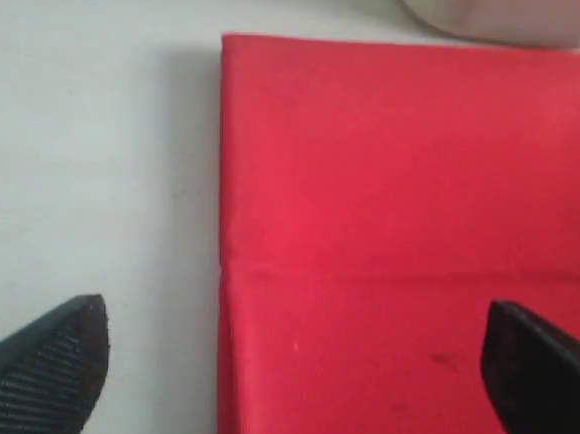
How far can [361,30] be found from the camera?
300 millimetres

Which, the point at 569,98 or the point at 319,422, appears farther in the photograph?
the point at 569,98

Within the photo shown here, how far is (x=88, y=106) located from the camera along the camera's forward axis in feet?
0.814

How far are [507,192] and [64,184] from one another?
0.210 metres

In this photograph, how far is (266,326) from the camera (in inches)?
7.85

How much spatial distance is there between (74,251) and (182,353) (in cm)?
6.4

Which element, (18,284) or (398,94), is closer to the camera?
(18,284)

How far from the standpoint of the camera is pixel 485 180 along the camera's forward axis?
24.3cm

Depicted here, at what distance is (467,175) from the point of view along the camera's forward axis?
243 millimetres

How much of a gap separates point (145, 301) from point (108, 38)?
0.149 meters

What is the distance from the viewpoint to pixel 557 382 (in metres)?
0.092

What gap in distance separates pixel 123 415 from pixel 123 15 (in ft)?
0.686

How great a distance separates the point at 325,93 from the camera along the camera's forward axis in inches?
9.81

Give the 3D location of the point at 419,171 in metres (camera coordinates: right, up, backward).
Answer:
(0.063, 0.022, -0.240)

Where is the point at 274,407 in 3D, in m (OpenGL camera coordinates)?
(-0.006, -0.071, -0.188)

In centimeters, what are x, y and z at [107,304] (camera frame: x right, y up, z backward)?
(-7.5, -3.6, -20.8)

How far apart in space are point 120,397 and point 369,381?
0.096 m

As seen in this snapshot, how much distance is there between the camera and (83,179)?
230 millimetres

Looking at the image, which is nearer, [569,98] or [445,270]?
[445,270]

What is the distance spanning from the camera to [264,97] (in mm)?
241

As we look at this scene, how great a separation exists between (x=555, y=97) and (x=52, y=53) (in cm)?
27.0
